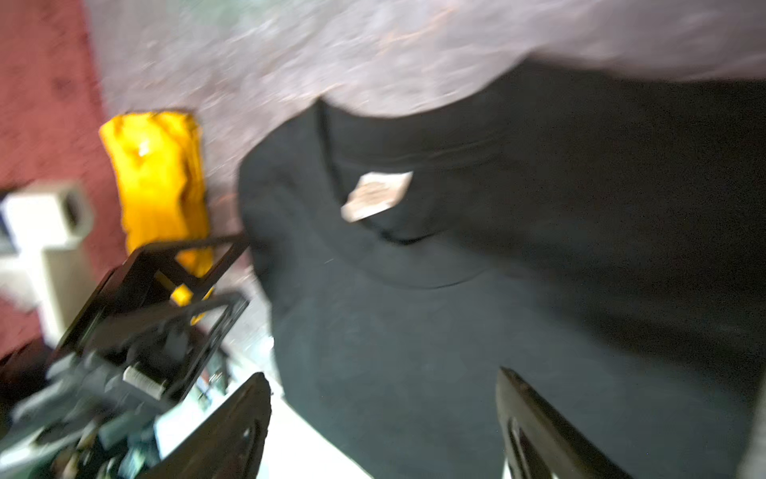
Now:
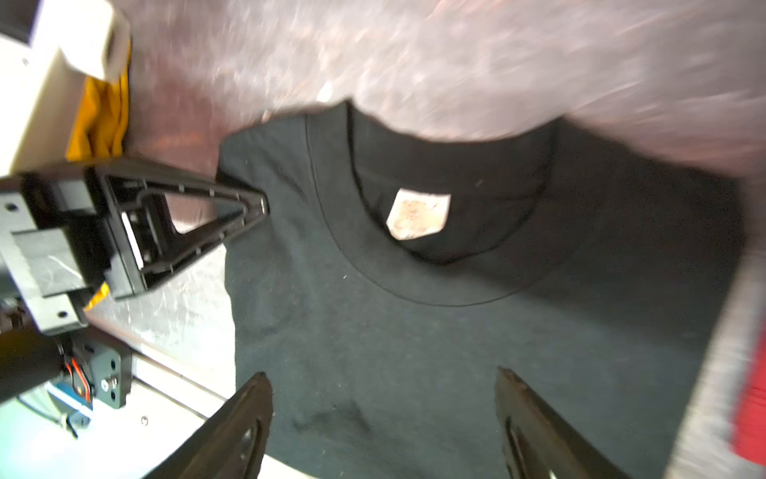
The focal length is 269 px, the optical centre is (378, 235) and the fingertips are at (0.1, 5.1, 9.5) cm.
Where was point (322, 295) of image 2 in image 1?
[314, 279]
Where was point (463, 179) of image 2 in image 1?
[425, 149]
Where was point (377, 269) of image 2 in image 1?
[353, 251]
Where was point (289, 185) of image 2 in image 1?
[282, 185]
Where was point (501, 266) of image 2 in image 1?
[471, 240]
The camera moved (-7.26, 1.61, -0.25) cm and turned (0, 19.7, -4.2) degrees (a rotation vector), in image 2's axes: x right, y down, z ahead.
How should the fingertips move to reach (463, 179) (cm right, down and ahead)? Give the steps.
In image 1: (425, 149)
Lens distortion: small
Without the rotation = (425, 149) rotated by (0, -19.7, 4.2) degrees = (338, 150)
Shift in x = 338 - 463 = -125 px
Pixels from centre = 338 - 378 = -40 px
Depth = (focal length × move right - pixels from centre × move ahead) / shift = (269 × (-7.26) - (-40) × (-0.25)) / (-125) = (-1952.94 - 10) / (-125) = -1962.94 / (-125) = 15.7 cm
Right of the camera ≈ 5.0 cm
Down from the camera ≈ -3.1 cm
Offset = (right, down, depth) - fingertips = (5.0, -3.1, 15.7) - (0.1, 5.1, 9.5) = (4.9, -8.2, 6.2) cm
Between the fingers? no
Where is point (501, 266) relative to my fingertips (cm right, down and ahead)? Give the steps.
In image 1: (471, 240)
Lens distortion: small
Without the rotation = (471, 240) rotated by (0, -19.7, 4.2) degrees = (375, 243)
Shift in x = 375 - 501 = -126 px
Pixels from centre = 375 - 378 = -3 px
Depth = (focal length × move right - pixels from centre × move ahead) / shift = (269 × (-7.26) - (-3) × (-0.25)) / (-126) = (-1952.94 - 0.75) / (-126) = -1953.69 / (-126) = 15.5 cm
Right of the camera = (x - centre x) × depth / focal length = (501 - 378) × 15.5 / 269 = 7.1 cm
Down from the camera = (y - centre y) × depth / focal length = (266 - 235) × 15.5 / 269 = 1.8 cm
Offset = (right, down, depth) - fingertips = (7.1, 1.8, 15.5) - (0.1, 5.1, 9.5) = (7.0, -3.3, 6.0) cm
Between the fingers? no
